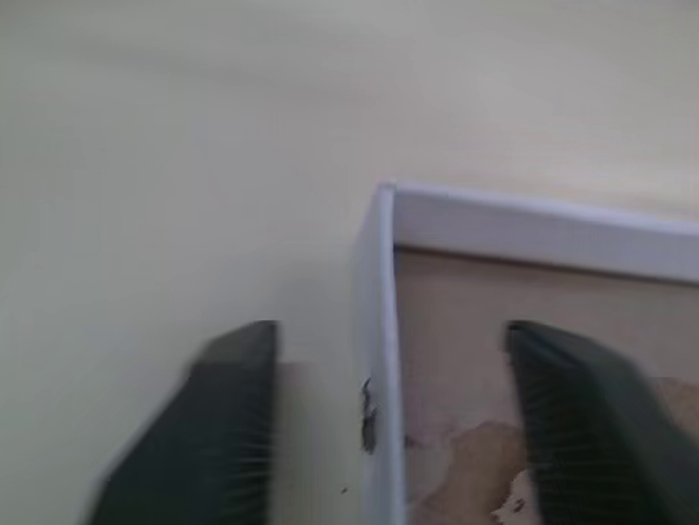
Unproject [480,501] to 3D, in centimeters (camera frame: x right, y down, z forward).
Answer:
(2.1, 3.9, 10.4)

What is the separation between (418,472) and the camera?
10.3 centimetres

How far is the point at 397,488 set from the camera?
0.09 m

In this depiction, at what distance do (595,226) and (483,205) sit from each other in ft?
0.09

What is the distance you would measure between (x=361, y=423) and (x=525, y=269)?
0.05 metres

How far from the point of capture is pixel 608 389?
0.243 ft

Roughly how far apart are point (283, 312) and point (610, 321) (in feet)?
0.23

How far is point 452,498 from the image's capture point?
10.3 centimetres

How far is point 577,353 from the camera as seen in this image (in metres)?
0.08

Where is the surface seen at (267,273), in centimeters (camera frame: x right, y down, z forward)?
(-1.5, 0.2, 11.9)

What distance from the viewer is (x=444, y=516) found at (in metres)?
0.10

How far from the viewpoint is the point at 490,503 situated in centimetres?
10.4

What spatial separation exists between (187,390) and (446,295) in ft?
0.20

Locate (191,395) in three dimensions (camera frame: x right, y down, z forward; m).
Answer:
(-0.019, 0.016, 0.075)

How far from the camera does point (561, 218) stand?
0.12m

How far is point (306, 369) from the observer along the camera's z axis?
0.358ft
